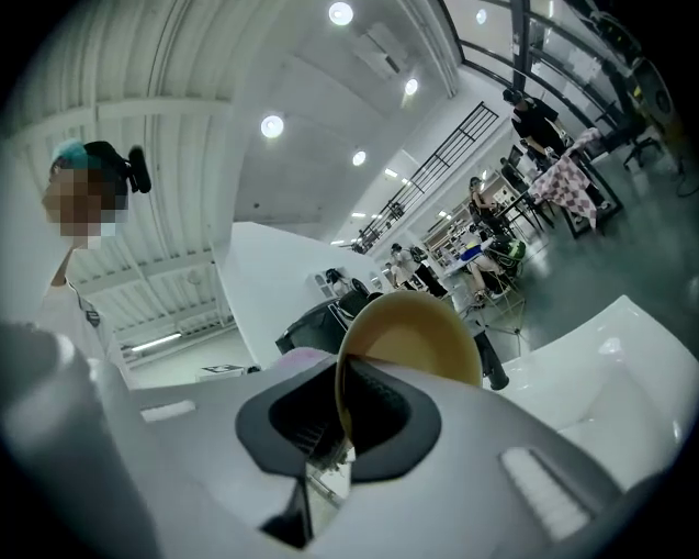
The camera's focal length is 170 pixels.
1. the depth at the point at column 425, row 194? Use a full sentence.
The distance between the lens and the point at column 425, row 194 is 4.956 metres.
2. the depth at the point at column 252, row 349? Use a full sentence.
The distance between the lens and the point at column 252, row 349 is 1.424 metres.
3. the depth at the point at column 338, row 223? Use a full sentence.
The distance between the lens and the point at column 338, row 223 is 8.699 metres.
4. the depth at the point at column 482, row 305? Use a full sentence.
The distance between the lens and the point at column 482, row 305 is 1.743 metres.
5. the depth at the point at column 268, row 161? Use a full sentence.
The distance between the lens and the point at column 268, row 161 is 4.046 metres.
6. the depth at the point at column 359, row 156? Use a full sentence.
The distance between the lens and the point at column 359, row 156 is 4.770 metres.
